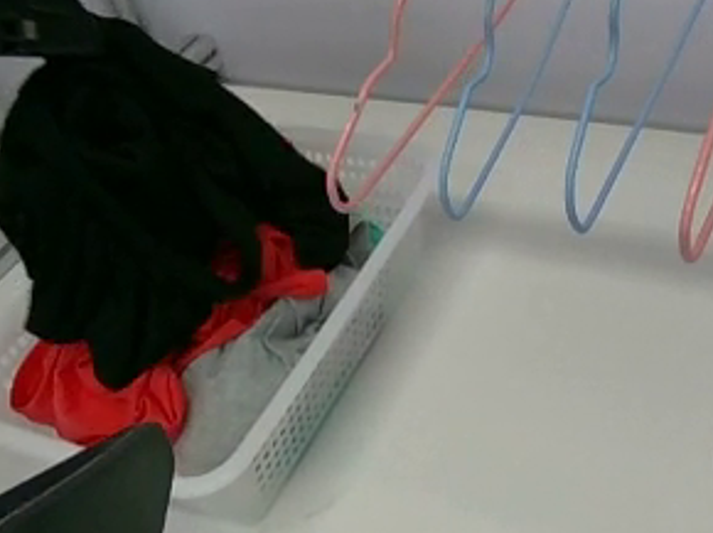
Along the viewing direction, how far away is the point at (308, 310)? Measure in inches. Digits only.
27.0
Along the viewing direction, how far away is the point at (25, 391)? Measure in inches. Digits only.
27.9
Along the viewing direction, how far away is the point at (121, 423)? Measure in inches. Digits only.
25.3
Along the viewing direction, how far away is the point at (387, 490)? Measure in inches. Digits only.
26.1
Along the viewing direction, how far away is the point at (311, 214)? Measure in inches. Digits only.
27.6
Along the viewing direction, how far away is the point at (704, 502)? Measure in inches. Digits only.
23.2
